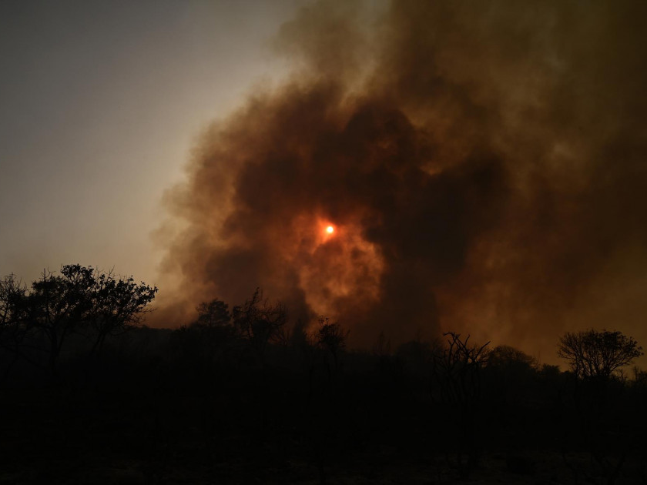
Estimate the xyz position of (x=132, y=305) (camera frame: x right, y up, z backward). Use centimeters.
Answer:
(-1996, -643, -3660)

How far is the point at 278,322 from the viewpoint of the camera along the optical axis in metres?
68.3

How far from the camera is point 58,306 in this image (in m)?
33.1

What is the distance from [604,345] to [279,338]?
53817 millimetres

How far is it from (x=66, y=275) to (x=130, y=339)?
49744mm

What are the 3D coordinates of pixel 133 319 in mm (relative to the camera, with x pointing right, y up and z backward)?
(-19971, -7941, -36916)

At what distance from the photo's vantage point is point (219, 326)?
68404mm

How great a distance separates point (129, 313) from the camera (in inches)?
1434

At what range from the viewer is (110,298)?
35.6 m

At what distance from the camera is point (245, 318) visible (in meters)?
64.6

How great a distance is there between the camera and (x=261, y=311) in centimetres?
5924

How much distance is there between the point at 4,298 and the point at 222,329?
38140mm

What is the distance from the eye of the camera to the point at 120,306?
35902 millimetres

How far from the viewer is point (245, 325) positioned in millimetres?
63853

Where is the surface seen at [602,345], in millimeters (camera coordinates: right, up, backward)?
(37154, -13613, -47868)
